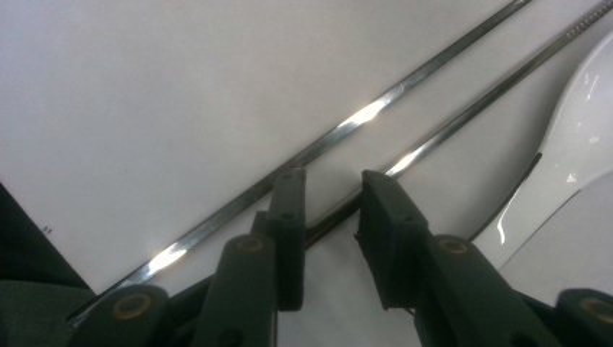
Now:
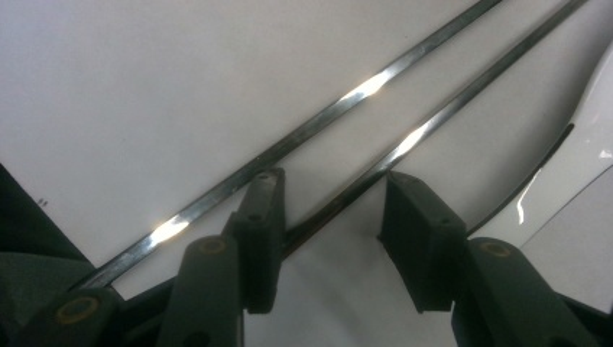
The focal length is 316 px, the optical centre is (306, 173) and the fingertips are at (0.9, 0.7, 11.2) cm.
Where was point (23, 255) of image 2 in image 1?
[22, 282]
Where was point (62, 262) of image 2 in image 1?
[62, 289]
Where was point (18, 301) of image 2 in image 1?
[11, 329]
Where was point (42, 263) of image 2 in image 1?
[40, 291]
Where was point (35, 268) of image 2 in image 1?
[33, 295]
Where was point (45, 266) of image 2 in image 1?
[43, 294]
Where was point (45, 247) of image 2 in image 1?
[44, 275]
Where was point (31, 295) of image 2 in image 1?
[25, 323]
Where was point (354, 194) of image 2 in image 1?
[347, 210]
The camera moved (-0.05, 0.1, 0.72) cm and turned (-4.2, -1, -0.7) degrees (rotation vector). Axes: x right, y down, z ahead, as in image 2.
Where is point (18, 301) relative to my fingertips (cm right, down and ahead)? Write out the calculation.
Same point in image 1: (11, 329)
Lens distortion: small, but there's too little parallax to triangulate reliably
Estimated depth ≈ 16.8 cm
Right of the camera ≈ -15.5 cm
Down from the camera ≈ 6.9 cm
Offset = (right, down, depth) - fingertips = (-15.5, 6.9, 16.8) - (0.9, 0.7, 11.2) = (-16.4, 6.2, 5.6) cm
Would the fingertips close on that exact spot? no
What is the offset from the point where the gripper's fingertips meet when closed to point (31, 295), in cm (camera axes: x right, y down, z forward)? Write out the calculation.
Same point in image 1: (25, 323)
Lens distortion: small
With the camera's turn undone = (25, 323) rotated by (4.2, 1, 0.7) degrees = (41, 290)
Parallax in x = 41 - 31 = 10 px
Pixels from centre = 41 - 306 = -265 px
Depth = (focal length × move right - pixels from centre × move ahead) / parallax = (316 × (-0.05) - (-265) × 0.72) / 10 = (-15.8 - (-190.8)) / 10 = 175 / 10 = 17.5 cm
Right of the camera ≈ -15.4 cm
Down from the camera ≈ 6.8 cm
Offset = (right, down, depth) - fingertips = (-15.4, 6.8, 17.5) - (0.9, 0.7, 11.2) = (-16.3, 6.1, 6.3) cm
Would the fingertips close on that exact spot? no
